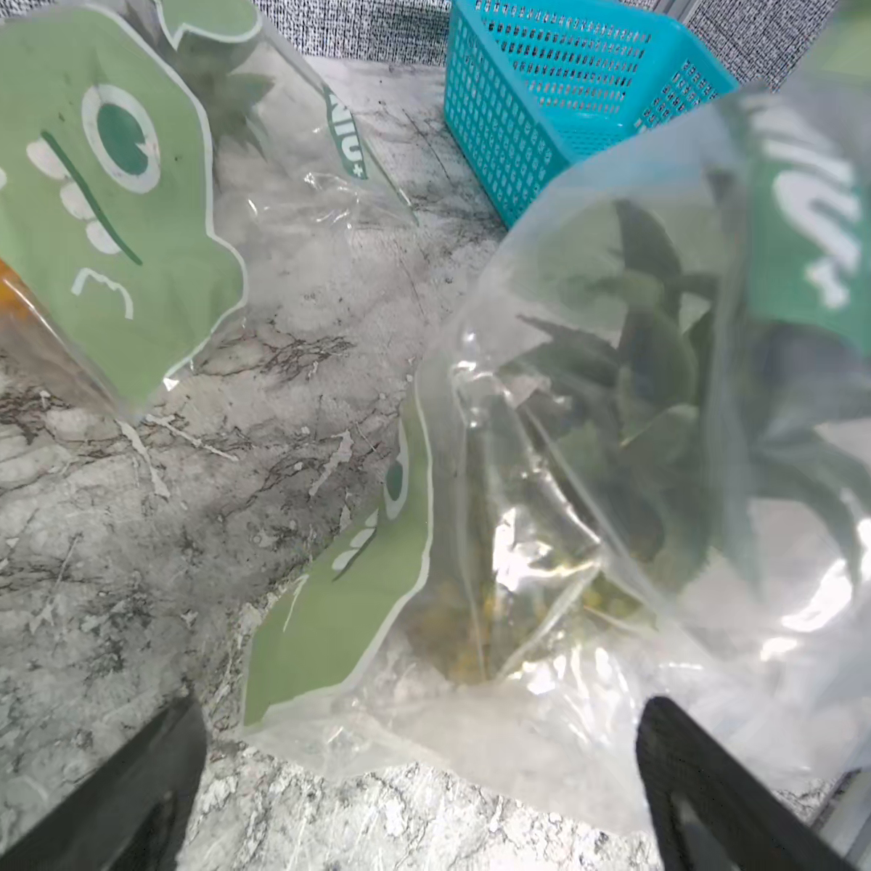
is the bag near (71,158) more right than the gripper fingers nope
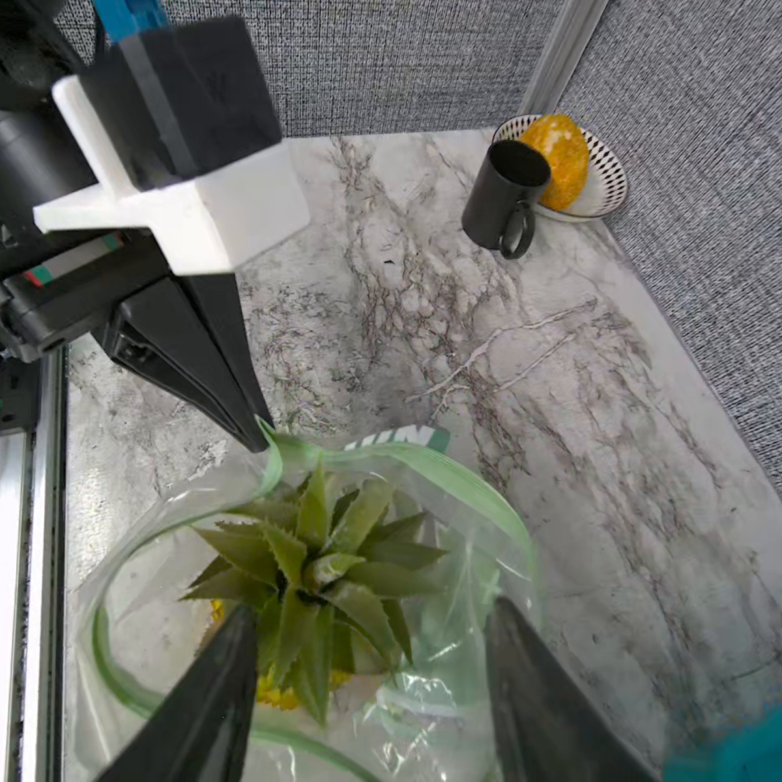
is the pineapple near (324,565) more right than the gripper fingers nope
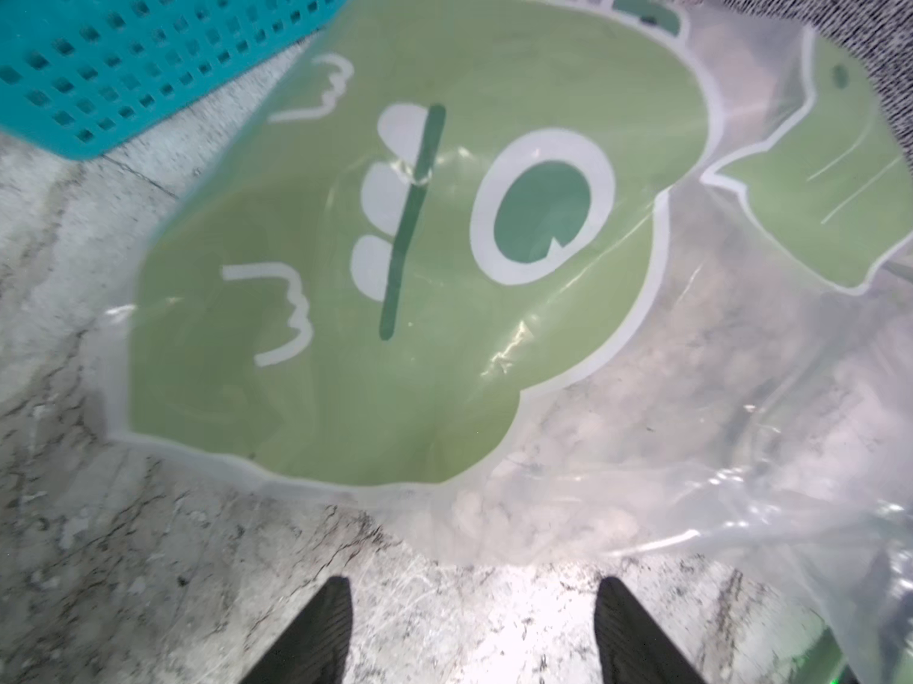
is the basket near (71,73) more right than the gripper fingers nope
